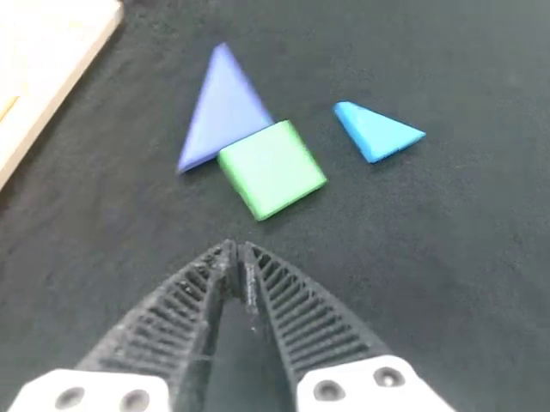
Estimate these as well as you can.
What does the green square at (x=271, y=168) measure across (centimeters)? The green square at (x=271, y=168): about 3.8 centimeters.
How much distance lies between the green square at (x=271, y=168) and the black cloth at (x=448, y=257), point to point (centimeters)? ~9.8 centimeters
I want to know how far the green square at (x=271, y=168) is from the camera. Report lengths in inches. Looks like 6.8 inches.
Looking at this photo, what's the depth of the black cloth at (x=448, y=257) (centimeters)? Roughly 19.1 centimeters from the viewpoint.
